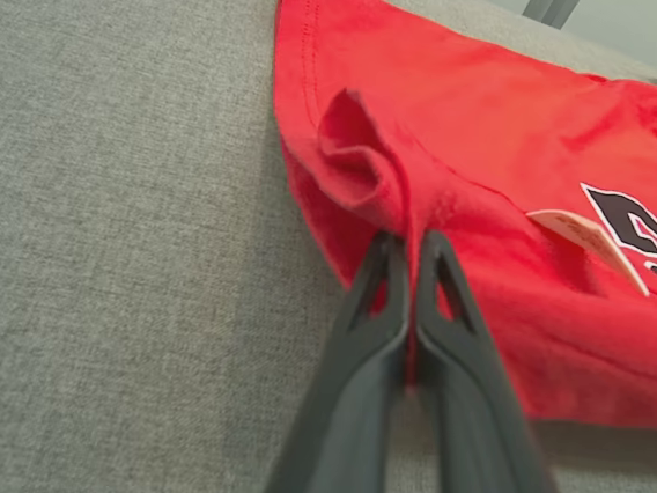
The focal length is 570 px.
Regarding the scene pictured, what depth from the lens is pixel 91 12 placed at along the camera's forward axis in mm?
228

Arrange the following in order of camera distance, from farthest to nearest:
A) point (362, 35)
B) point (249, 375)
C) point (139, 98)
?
point (362, 35)
point (139, 98)
point (249, 375)

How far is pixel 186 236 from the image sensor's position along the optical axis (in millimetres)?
173

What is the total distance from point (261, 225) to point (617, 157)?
0.17 m

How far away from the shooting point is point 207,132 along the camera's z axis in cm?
20.2

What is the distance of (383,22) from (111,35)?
0.12 meters

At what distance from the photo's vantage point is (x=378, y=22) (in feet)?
0.89

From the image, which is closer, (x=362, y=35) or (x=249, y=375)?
(x=249, y=375)

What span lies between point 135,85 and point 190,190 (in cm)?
5.2

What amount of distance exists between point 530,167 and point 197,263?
137 millimetres

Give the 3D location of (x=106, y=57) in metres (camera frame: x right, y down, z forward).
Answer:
(-0.080, -0.069, 0.213)

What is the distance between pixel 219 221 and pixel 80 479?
78 mm

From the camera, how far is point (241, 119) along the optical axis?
211 mm

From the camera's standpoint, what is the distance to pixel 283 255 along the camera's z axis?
0.583 ft

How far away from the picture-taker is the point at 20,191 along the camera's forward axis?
167mm

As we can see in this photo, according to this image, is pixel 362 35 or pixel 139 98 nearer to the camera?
pixel 139 98

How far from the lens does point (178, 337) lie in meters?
0.15

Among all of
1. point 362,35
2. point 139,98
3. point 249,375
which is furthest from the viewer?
point 362,35

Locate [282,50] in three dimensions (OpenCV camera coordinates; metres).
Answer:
(-0.019, -0.083, 0.241)

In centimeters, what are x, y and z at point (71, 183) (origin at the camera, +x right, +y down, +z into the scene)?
(-7.4, -1.8, 17.3)

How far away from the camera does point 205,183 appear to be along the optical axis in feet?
0.61

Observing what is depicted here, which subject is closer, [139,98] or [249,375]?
[249,375]

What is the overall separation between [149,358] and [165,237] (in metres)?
0.04
